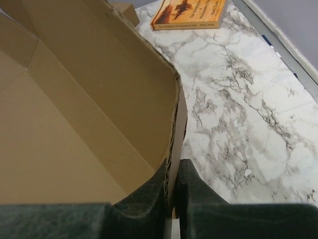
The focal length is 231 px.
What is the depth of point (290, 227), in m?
0.032
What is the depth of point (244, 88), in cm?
40.6
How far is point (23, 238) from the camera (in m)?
0.031
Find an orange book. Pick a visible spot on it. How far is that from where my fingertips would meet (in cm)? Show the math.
Where the fingertips would meet: pixel (177, 162), depth ≈ 14.9 cm
Orange book: pixel (189, 10), depth ≈ 55.7 cm
Ahead = object depth − fingertip depth = 55.7 − 14.9 = 40.8 cm
Right of the fingertips ≈ 1.2 cm
Down from the fingertips ≈ -31.9 cm
Total distance = √(ahead² + right² + down²) = √(40.8² + 1.2² + (-31.9)²) = 51.8 cm
